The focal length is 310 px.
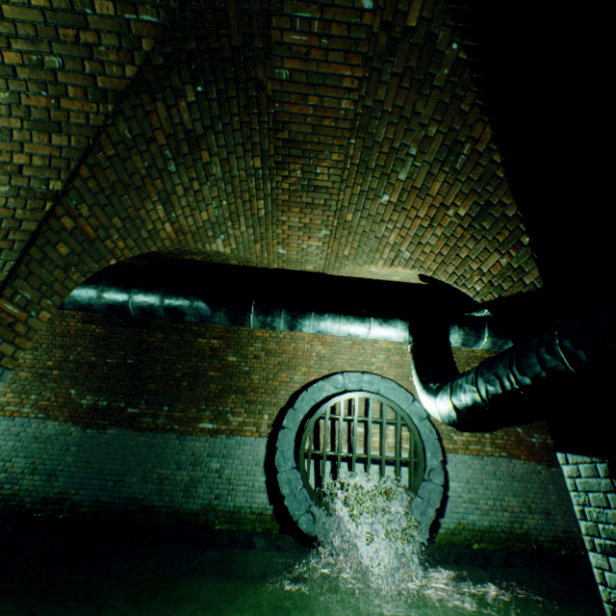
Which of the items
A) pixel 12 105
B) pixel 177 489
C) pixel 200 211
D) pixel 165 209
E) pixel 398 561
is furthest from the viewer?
pixel 177 489

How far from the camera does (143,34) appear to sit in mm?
2344

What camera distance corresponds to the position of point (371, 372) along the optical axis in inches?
279

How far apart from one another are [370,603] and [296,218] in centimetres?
569

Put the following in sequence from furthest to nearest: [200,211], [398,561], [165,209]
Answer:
[398,561] → [200,211] → [165,209]

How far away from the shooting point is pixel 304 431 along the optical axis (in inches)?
246

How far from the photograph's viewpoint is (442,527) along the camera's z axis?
611 centimetres

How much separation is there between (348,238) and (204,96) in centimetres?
247

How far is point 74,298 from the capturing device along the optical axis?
505 cm

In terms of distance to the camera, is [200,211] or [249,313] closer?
[200,211]

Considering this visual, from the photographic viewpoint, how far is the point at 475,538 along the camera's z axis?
607cm

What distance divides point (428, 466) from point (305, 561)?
2951 mm

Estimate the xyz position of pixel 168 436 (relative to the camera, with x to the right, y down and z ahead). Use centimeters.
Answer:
(-294, 271, 651)

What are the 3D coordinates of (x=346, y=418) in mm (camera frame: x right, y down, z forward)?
(817, 2309, 6453)

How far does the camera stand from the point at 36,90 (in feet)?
8.17

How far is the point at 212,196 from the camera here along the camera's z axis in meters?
3.75

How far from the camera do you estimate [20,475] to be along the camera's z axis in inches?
236

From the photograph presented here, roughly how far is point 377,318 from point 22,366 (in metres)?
7.75

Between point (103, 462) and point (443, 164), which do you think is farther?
point (103, 462)

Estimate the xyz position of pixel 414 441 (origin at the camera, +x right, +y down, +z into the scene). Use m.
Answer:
(2.22, 2.78, 6.42)

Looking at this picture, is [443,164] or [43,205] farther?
[443,164]

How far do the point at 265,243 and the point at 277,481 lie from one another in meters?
4.79

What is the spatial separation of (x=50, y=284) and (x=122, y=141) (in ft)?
4.72
